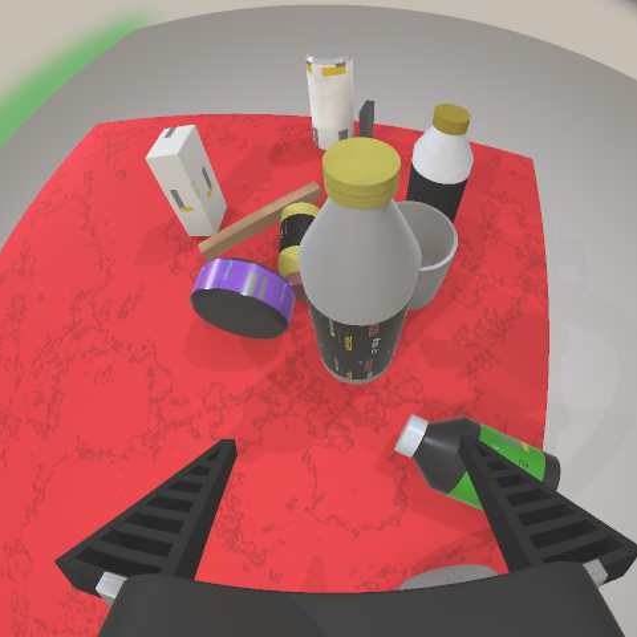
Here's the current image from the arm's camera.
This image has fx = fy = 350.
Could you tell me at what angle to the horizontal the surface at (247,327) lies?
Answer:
90 deg
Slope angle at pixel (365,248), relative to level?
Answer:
65 deg
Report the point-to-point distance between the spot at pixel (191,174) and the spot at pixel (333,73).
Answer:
19 centimeters
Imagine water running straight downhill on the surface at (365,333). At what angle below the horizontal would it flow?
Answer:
90 deg
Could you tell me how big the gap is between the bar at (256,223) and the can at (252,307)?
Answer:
6 centimeters
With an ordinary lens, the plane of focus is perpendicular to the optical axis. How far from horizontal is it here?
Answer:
26 deg
